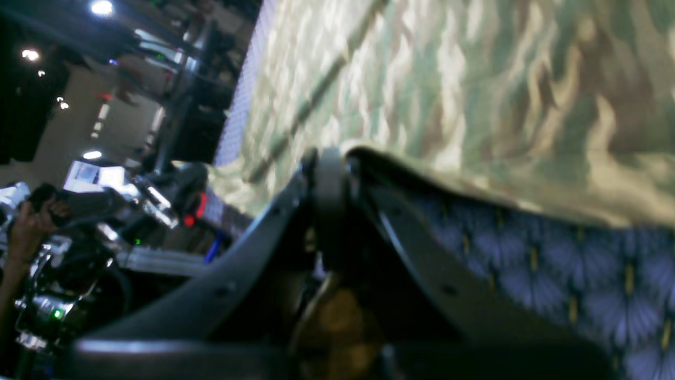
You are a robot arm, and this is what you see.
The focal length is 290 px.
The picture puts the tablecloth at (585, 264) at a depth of 14.7cm.
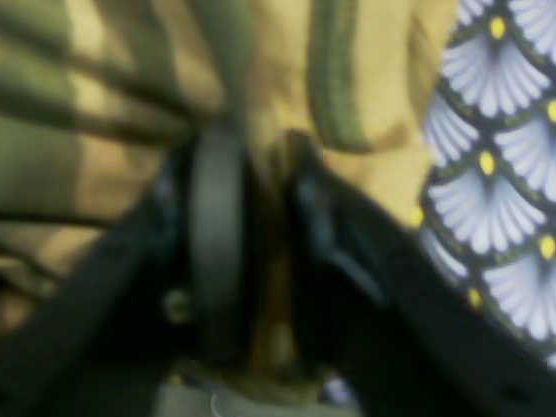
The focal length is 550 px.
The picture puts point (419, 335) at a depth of 6.7cm.
